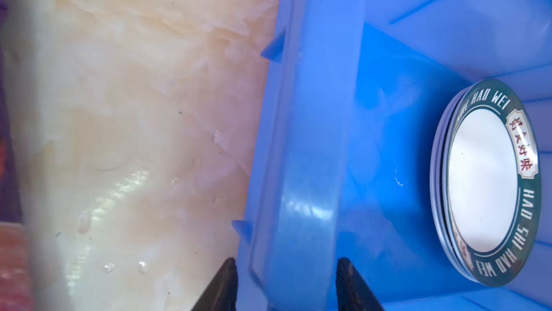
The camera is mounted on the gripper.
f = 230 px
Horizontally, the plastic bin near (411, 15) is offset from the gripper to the right.
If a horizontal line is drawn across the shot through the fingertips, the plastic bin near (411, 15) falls above it.
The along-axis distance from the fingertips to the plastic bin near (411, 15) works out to 13.3 cm.
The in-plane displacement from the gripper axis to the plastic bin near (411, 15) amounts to 9.6 cm right and 8.5 cm up.
